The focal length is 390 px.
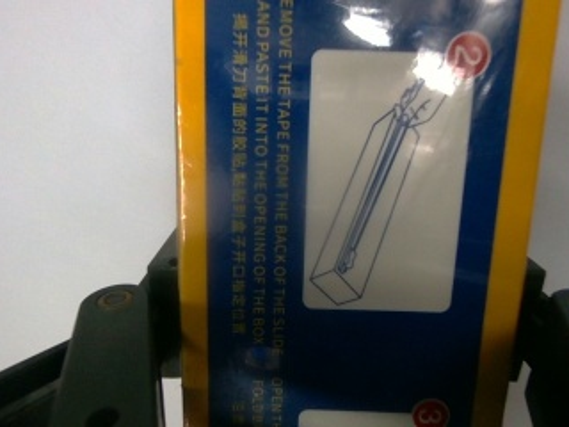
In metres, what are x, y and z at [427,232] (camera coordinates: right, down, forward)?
(0.025, 0.003, 0.067)

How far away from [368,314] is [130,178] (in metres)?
0.103

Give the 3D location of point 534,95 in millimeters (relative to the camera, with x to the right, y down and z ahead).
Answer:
(41, -19, 62)

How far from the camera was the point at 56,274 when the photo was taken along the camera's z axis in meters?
0.152

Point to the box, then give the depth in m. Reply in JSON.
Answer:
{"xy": [356, 178], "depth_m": 0.066}

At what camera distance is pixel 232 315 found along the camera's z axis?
0.072 metres

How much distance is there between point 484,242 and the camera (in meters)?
0.067

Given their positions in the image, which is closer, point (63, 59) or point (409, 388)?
point (409, 388)

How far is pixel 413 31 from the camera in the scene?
0.061 metres

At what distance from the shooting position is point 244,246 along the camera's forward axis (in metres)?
0.069

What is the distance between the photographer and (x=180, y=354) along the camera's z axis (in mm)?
75

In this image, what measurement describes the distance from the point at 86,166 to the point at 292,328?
0.110 metres

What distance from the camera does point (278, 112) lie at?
65mm

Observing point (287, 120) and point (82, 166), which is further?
point (82, 166)

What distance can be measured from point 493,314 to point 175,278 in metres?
0.060

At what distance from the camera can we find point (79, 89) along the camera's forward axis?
139 millimetres

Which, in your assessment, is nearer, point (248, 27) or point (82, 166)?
point (248, 27)
